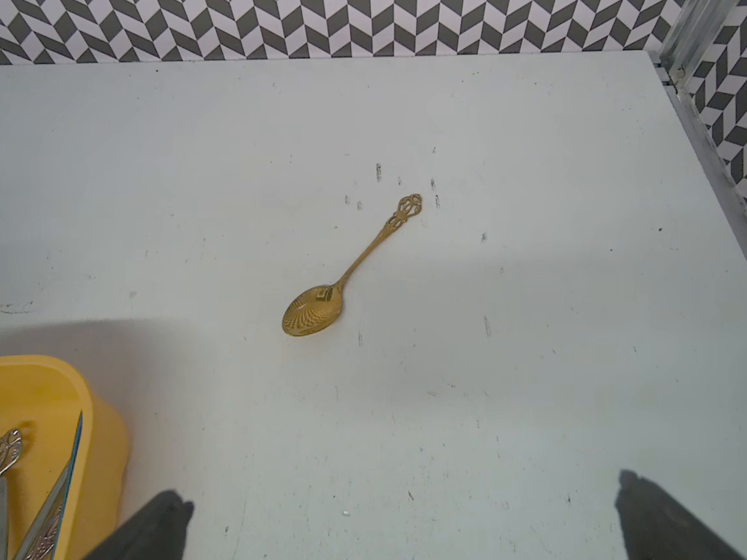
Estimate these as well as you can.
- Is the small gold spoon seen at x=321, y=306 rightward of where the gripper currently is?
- Nope
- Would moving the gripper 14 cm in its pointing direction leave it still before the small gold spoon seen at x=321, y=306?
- Yep
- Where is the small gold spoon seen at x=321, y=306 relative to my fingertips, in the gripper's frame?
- 4.2 cm left, then 9.9 cm down, then 22.3 cm forward
